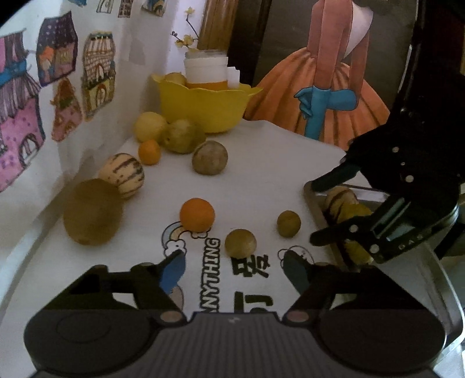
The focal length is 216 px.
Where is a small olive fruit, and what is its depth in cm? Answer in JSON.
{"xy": [241, 243], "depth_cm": 18.4}
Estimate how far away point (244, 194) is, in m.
0.278
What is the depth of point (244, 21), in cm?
52.3
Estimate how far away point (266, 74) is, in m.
0.647
